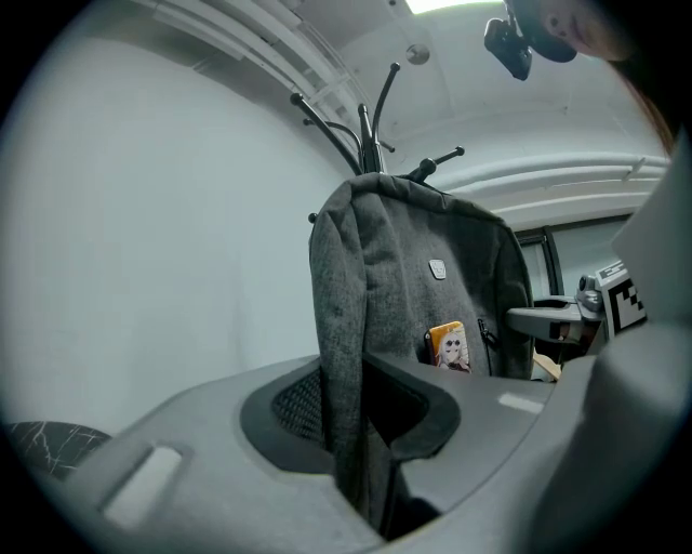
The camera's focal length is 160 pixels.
From the camera's point of view, how much farther is the surface at (479, 287) than the surface at (422, 305), in m? Number only.
Answer:
0.032
I'd like to know which is nearer the camera: the surface at (227, 224) or the surface at (429, 259).
Answer:
surface at (429, 259)
Roughly how much farther back than the surface at (329, 279) is the surface at (264, 223), in m? Number only.
Answer:
0.739
If you stretched a string from the surface at (329, 279) straight to the surface at (479, 287), how long would it be, in m? Number only.
Answer:
0.194
How far from the camera would you say the surface at (332, 335) is, in m? Number only.
Answer:
0.096
distance from the surface at (264, 223) to the surface at (422, 305), in m? Number only.
Answer:
0.937
